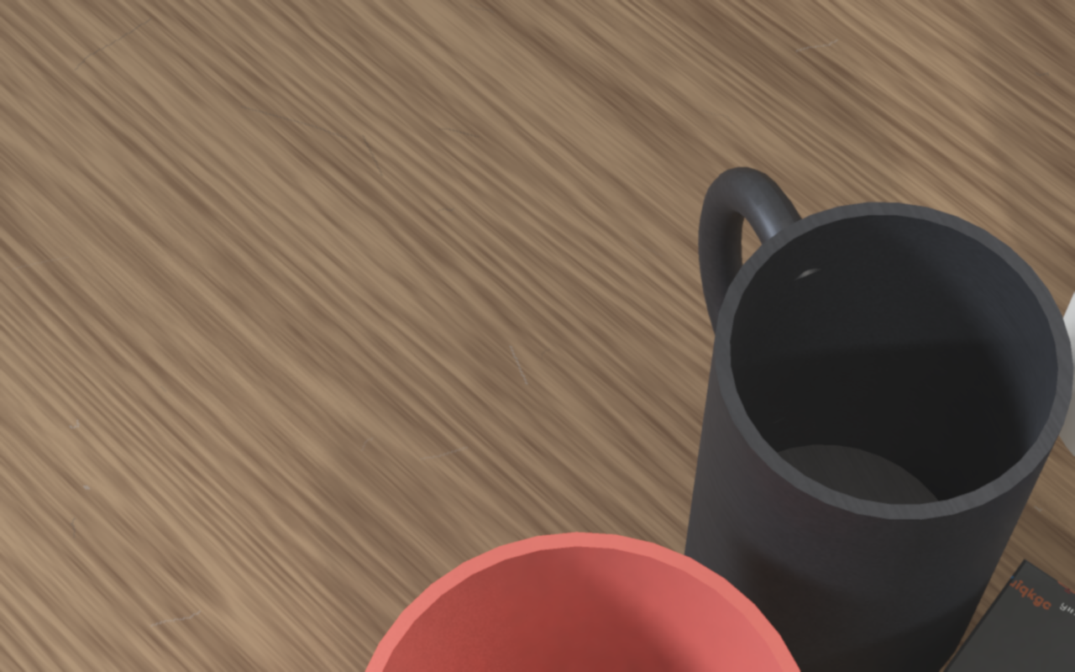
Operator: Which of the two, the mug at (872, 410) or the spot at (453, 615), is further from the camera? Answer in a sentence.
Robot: Between the mug at (872, 410) and the spot at (453, 615), the greater distance from the camera belongs to the mug at (872, 410).
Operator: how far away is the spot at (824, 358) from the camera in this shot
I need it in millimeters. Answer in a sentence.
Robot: The depth at the spot at (824, 358) is 494 mm.
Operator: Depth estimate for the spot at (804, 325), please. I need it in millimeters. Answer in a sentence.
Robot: Relative to the camera, the spot at (804, 325) sits at a depth of 477 mm.
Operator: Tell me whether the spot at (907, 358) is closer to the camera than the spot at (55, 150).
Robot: yes
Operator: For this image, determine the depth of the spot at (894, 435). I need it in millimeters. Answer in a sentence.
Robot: The camera sees the spot at (894, 435) at a depth of 521 mm.
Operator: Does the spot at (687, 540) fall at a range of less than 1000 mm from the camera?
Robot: yes
